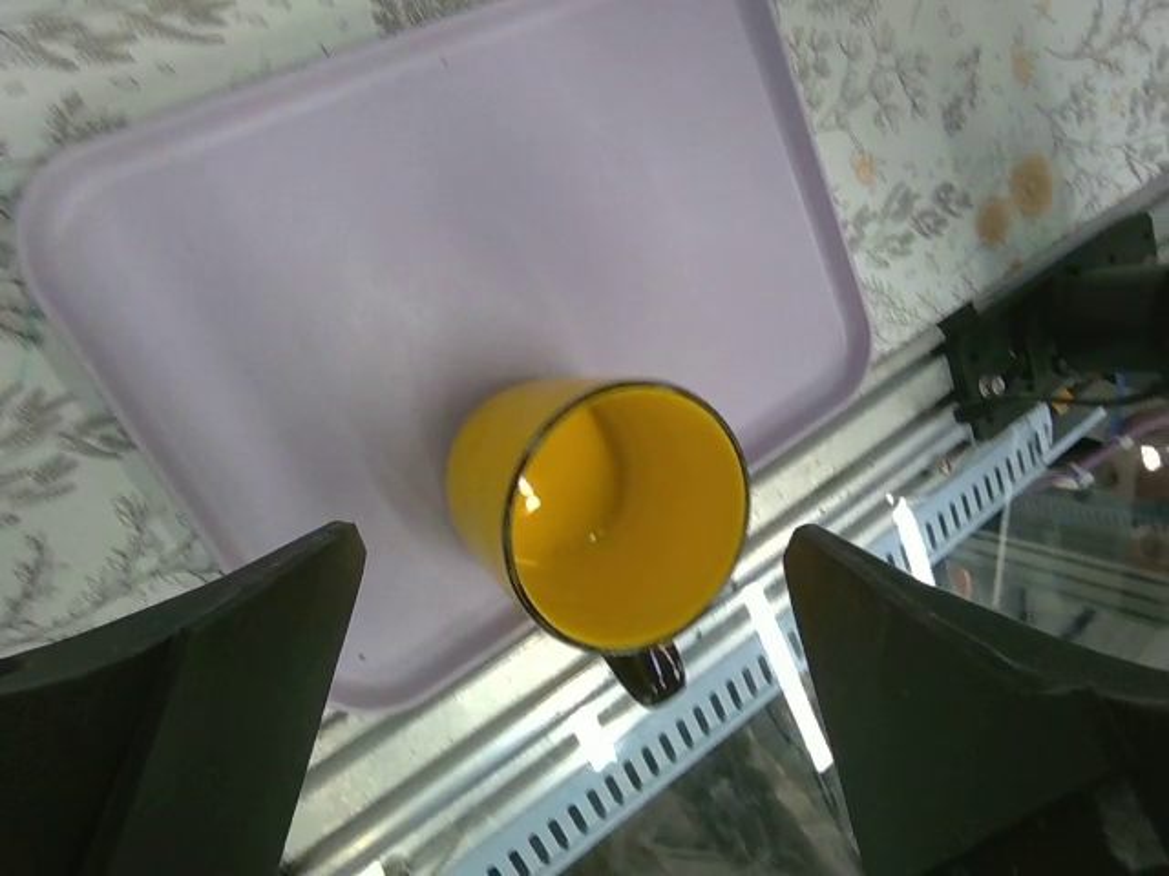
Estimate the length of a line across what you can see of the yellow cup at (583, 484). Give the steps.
Actual size ≈ 10.9 cm
Endpoints: (482, 407), (720, 588)
Size in the image = sqrt((720 - 482)^2 + (588 - 407)^2) = 299 px
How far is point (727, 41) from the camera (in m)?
0.315
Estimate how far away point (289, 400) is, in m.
0.255
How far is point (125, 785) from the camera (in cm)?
7.3
